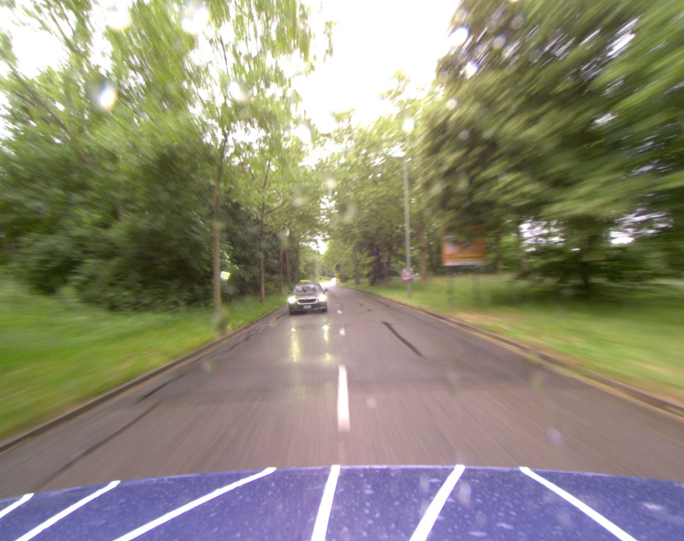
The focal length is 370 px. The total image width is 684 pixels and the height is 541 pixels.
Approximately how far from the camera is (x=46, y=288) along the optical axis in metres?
15.4

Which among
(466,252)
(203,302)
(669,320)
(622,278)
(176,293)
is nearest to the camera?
(669,320)

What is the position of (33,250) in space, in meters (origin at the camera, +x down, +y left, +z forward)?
(-0.79, 12.44, 14.71)

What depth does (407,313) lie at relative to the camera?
17.7 m

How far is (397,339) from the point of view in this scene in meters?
10.3

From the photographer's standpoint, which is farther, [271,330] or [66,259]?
[66,259]

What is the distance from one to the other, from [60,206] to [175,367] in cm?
1805

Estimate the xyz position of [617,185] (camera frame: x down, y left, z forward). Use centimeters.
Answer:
(-201, -656, 891)

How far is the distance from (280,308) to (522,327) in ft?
48.9

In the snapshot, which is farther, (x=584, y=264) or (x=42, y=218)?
(x=42, y=218)

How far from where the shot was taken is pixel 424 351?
847 centimetres

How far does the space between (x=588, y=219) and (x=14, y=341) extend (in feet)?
46.5

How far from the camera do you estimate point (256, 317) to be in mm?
16035

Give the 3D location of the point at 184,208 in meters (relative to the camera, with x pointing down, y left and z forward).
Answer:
(-2.69, 6.95, 16.18)

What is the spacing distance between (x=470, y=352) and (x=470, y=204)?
19.6 feet

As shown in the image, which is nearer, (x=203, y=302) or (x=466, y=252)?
(x=466, y=252)

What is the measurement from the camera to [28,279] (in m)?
15.4

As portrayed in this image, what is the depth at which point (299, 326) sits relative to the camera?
13.7 meters

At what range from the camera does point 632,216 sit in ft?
26.0

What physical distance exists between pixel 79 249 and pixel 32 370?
12.4 m

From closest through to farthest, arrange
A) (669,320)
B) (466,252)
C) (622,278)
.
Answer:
(669,320)
(622,278)
(466,252)

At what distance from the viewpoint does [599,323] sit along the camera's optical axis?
916 cm

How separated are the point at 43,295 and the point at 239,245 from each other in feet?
35.8
